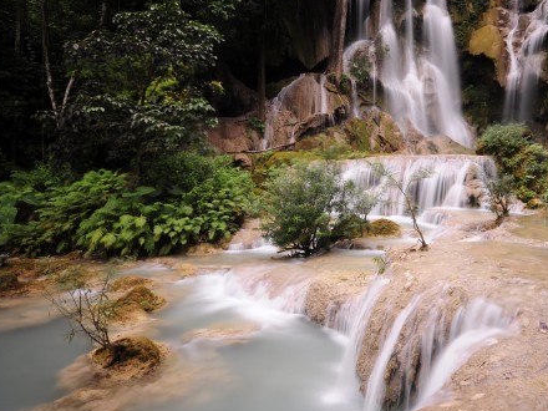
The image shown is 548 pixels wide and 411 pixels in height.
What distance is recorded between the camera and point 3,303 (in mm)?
6897

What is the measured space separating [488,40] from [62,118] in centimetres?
2031

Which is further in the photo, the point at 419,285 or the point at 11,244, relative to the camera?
the point at 11,244

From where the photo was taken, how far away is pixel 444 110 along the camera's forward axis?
21.5m

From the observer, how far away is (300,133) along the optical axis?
59.0 ft

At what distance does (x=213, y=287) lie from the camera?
7089 millimetres

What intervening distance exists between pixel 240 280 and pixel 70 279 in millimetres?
2414

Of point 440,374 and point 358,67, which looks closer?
point 440,374

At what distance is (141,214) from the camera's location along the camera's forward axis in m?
9.68

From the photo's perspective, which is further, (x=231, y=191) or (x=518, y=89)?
(x=518, y=89)

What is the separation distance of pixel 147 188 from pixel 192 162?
133 centimetres

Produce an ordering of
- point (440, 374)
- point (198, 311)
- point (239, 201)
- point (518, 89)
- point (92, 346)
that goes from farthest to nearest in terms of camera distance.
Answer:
point (518, 89) → point (239, 201) → point (198, 311) → point (92, 346) → point (440, 374)

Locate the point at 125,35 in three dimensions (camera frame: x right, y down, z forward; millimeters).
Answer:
(-3144, -3759, 9974)

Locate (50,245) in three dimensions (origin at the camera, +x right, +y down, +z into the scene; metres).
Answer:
(-4.58, 0.84, 10.17)

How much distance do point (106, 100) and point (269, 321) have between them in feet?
22.1

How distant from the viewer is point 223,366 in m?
4.52

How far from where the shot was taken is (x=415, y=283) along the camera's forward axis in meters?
4.04

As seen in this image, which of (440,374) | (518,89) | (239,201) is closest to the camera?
(440,374)

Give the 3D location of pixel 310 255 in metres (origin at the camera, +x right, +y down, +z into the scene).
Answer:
(0.73, 0.94, 7.82)

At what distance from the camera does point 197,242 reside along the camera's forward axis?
956cm

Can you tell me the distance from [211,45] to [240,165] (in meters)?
4.58

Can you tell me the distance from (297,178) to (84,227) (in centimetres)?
467

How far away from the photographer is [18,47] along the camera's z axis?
15.7 meters
